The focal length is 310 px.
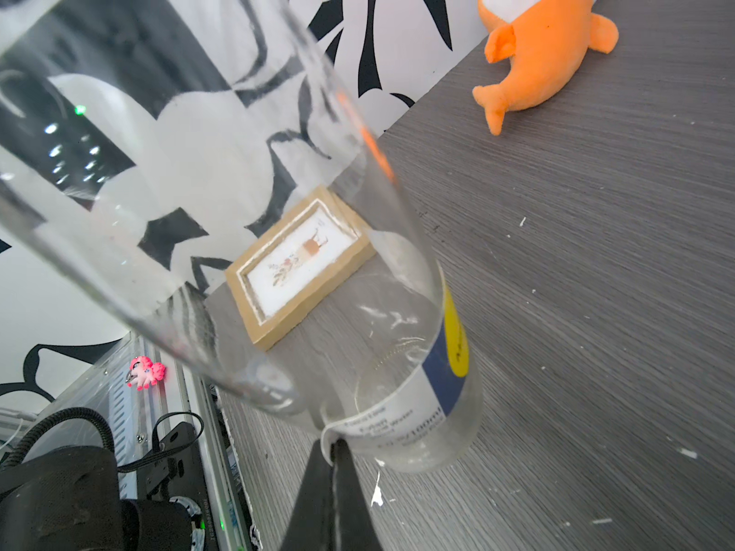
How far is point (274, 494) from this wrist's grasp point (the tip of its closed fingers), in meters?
0.200

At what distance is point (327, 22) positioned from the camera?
394mm

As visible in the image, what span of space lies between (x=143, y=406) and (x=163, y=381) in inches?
1.29

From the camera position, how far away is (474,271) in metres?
0.283

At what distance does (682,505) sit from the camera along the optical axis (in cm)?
17.5

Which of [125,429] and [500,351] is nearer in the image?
[500,351]

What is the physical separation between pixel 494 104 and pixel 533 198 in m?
0.101

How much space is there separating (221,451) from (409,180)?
34.0 cm

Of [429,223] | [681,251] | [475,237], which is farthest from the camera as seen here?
[429,223]

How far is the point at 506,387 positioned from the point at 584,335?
62 millimetres

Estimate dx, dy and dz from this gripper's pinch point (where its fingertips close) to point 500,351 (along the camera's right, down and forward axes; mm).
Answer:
(107, 2, 147)

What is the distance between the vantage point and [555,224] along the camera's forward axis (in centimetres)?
27.9

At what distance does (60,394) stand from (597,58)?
0.811m

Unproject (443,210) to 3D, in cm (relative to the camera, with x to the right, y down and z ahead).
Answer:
(7.7, -6.3, 33.3)

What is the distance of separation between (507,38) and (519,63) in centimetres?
3.6

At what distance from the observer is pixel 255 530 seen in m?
0.237

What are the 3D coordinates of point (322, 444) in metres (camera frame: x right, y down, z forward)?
(-0.013, 0.045, 0.087)

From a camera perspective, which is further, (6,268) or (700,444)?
(6,268)

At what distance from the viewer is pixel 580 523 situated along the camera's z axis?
0.597 feet

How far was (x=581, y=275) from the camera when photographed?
25.0 centimetres

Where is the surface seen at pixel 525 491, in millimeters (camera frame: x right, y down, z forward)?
(93, 121, 196)

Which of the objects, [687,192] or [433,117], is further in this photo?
[433,117]

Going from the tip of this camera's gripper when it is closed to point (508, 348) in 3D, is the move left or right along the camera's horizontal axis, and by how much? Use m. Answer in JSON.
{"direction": "right", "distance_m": 0.113}

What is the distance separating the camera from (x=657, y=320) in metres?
0.220

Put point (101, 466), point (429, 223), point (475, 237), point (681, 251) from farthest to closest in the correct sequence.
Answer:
1. point (429, 223)
2. point (475, 237)
3. point (681, 251)
4. point (101, 466)

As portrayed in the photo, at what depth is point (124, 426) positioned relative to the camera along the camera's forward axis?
13.34 inches

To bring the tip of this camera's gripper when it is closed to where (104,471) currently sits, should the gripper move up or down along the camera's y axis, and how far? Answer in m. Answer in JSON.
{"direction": "down", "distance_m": 0.069}
